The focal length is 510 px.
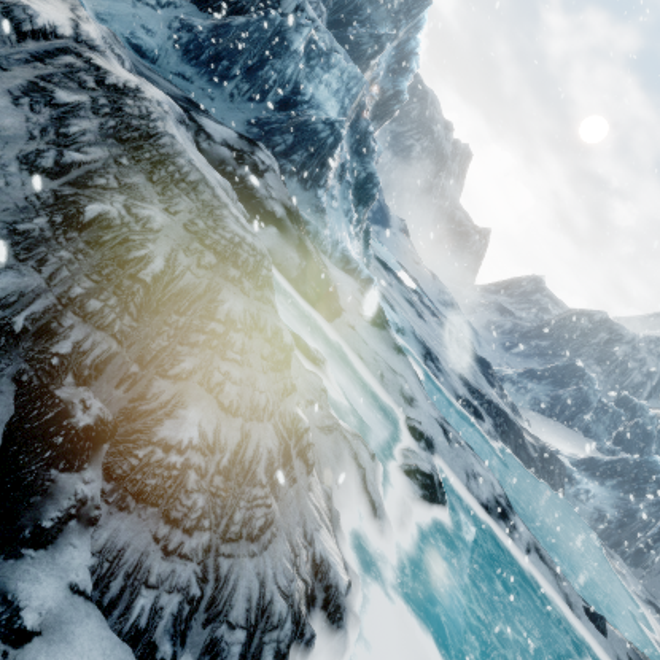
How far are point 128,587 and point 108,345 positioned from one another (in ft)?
4.32

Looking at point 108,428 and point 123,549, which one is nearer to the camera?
point 123,549

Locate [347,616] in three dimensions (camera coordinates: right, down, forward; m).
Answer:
(0.19, 2.35, 4.55)

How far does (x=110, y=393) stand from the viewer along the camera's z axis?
3298 millimetres

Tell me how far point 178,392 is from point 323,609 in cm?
217

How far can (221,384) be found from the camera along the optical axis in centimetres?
380

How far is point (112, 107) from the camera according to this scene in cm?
426

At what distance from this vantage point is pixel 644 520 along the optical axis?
29951 millimetres

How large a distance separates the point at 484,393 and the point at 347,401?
1733 cm

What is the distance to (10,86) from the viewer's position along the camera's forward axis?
3.97 meters

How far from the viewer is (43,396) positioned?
300 cm

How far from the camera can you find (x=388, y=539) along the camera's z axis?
6357 mm

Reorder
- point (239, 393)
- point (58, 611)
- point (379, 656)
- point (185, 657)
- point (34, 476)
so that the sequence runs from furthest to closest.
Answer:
point (379, 656)
point (239, 393)
point (185, 657)
point (34, 476)
point (58, 611)

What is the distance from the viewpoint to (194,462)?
338 cm

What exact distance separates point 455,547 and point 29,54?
8505 mm

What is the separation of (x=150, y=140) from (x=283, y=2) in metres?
15.5

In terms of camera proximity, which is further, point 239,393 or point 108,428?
point 239,393

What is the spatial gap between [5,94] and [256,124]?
1250cm

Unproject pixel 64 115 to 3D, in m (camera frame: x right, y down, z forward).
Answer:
(-2.00, -1.66, 4.02)

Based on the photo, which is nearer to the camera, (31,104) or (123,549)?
(123,549)

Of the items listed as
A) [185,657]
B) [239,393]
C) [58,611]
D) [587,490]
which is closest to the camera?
[58,611]

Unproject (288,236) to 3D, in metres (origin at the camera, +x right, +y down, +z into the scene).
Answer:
(-0.86, -2.12, 11.28)

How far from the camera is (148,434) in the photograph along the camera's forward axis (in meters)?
3.26
